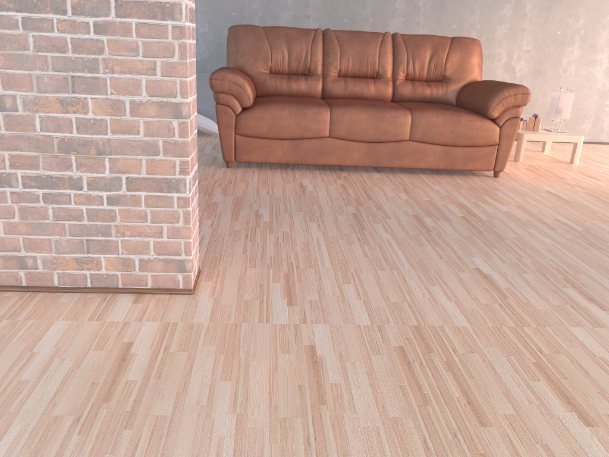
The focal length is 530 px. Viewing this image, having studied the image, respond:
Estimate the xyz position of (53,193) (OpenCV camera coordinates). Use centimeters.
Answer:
(-81, -11, 170)

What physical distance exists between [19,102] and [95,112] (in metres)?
0.22

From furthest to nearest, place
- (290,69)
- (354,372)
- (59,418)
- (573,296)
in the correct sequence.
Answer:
1. (290,69)
2. (573,296)
3. (354,372)
4. (59,418)

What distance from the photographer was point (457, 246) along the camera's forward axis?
244 centimetres

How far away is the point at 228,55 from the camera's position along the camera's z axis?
4.12 metres

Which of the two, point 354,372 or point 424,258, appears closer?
point 354,372

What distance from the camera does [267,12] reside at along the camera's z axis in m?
4.94

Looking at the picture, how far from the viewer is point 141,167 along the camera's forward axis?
169 centimetres

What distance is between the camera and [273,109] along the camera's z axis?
3.53m

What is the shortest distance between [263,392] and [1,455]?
0.59 m

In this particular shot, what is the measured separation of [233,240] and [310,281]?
20.5 inches

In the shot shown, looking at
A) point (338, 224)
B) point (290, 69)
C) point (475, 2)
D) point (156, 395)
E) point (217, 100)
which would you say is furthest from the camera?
point (475, 2)

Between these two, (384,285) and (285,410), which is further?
(384,285)

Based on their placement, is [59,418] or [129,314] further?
[129,314]

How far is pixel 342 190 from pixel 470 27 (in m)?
2.85

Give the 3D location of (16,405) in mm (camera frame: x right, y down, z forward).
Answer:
(-686, 421, 1255)

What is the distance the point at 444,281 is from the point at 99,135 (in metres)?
1.35

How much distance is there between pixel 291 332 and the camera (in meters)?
1.63

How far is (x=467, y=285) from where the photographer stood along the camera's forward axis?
2.03m

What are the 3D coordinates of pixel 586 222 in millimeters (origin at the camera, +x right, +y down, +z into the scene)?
(1540, -31, 2884)

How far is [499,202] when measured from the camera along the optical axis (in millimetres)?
3182

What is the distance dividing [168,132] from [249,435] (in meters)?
0.95

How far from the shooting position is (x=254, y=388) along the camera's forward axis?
1365mm
